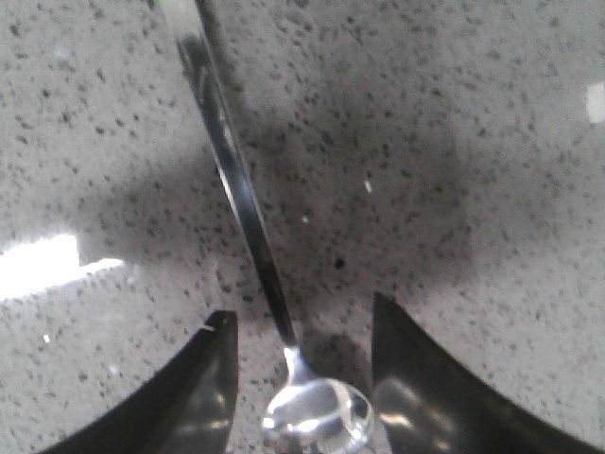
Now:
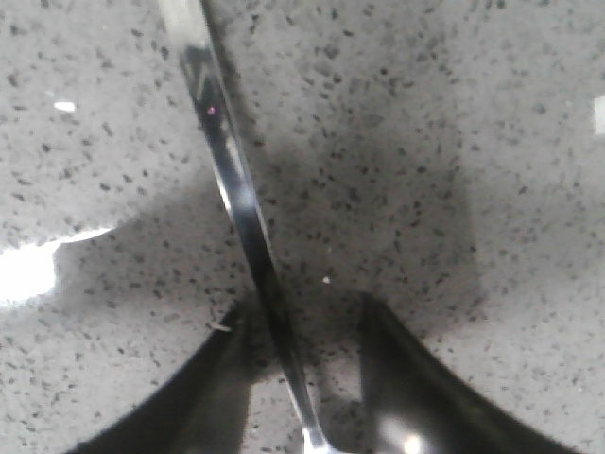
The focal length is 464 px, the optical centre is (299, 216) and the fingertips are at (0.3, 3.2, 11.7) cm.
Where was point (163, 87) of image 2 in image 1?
[150, 35]
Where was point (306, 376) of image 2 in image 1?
[289, 311]
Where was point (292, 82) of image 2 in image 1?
[267, 30]
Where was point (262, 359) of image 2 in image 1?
[248, 295]
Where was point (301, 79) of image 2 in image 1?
[275, 28]
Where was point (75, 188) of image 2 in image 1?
[73, 132]
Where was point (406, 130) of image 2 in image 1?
[373, 75]
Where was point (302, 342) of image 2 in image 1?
[285, 279]
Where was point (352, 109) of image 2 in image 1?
[322, 56]
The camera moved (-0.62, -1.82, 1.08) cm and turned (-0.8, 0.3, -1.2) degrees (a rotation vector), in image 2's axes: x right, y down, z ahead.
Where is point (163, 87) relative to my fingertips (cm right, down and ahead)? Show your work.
In image 1: (150, 35)
Lens distortion: small
With the camera's turn undone = (150, 35) rotated by (0.8, -0.3, 1.2) degrees = (150, 24)
Shift in y = 24 − 87 = -63 px
Pixels from centre = 24 − 216 = -192 px
Depth = (focal length × move down − pixels from centre × move ahead) ÷ shift = (464 × (-1.82) − (-192) × 1.08) ÷ (-63) = (-844.48 − (-207.36)) ÷ (-63) = -637.12 ÷ (-63) = 10.1 cm
Right of the camera = (x − centre x) × depth ÷ focal length = (163 − 299) × 10.1 ÷ 464 = -3.0 cm
Down from the camera = (y − centre y) × depth ÷ focal length = (87 − 216) × 10.1 ÷ 464 = -2.8 cm
From the fingertips = (right, down, depth) − fingertips = (-3.0, -2.8, 10.1) − (0.3, 3.2, 11.7) = (-3.3, -6.0, -1.6) cm
Would the fingertips close on that exact spot? no
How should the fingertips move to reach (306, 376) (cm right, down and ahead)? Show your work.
In image 1: (289, 311)
Lens distortion: small
With the camera's turn undone = (289, 311) rotated by (0.8, -0.3, 1.2) degrees = (285, 304)
Shift in y = 304 − 376 = -72 px
Pixels from centre = 304 − 216 = 88 px
Depth = (focal length × move down − pixels from centre × move ahead) ÷ shift = (464 × (-1.82) − 88 × 1.08) ÷ (-72) = (-844.48 − 95.04) ÷ (-72) = -939.52 ÷ (-72) = 13.0 cm
Right of the camera = (x − centre x) × depth ÷ focal length = (306 − 299) × 13.0 ÷ 464 = 0.2 cm
Down from the camera = (y − centre y) × depth ÷ focal length = (376 − 216) × 13.0 ÷ 464 = 4.5 cm
From the fingertips = (right, down, depth) − fingertips = (0.2, 4.5, 13.0) − (0.3, 3.2, 11.7) = (-0.1, 1.3, 1.3) cm
Would the fingertips close on that exact spot? maybe
